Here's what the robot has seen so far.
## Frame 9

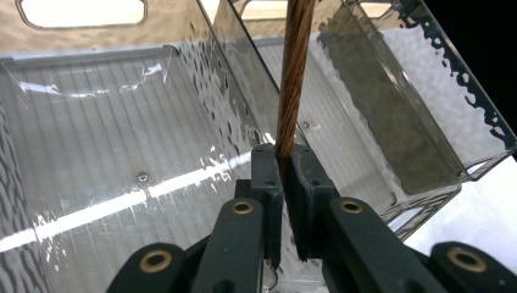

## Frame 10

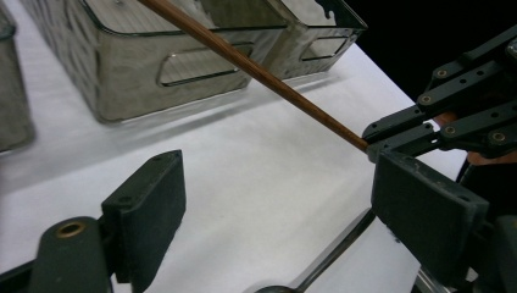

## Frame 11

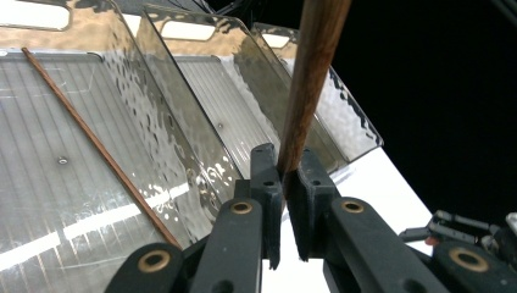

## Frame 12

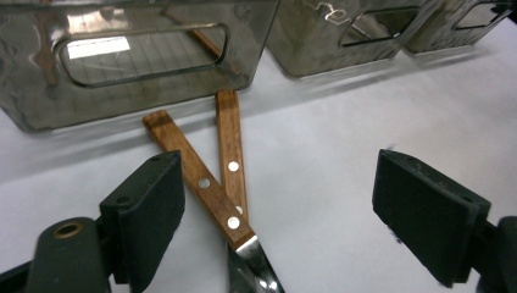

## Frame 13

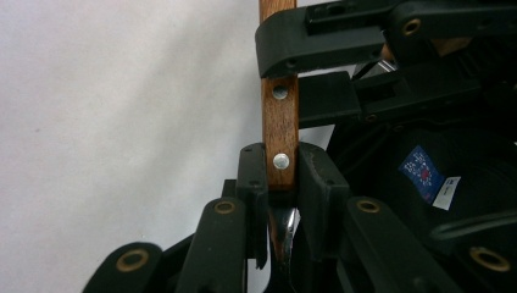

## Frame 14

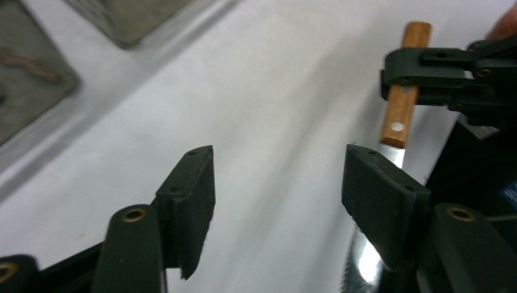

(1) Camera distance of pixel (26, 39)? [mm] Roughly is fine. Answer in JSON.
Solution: {"value_mm": 121}
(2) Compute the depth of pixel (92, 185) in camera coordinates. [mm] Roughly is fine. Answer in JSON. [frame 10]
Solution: {"value_mm": 158}
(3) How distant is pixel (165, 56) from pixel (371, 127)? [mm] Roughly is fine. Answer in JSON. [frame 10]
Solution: {"value_mm": 140}
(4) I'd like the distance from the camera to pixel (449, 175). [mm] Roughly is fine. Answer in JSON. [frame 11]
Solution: {"value_mm": 1048}
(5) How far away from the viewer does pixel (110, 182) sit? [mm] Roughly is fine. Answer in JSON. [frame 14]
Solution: {"value_mm": 164}
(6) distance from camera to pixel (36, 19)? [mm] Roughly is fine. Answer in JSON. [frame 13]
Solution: {"value_mm": 132}
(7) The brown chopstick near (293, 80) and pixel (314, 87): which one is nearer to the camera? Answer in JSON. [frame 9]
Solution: {"value": "brown chopstick near (293, 80)"}
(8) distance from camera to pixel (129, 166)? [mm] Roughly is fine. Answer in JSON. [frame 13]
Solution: {"value_mm": 134}
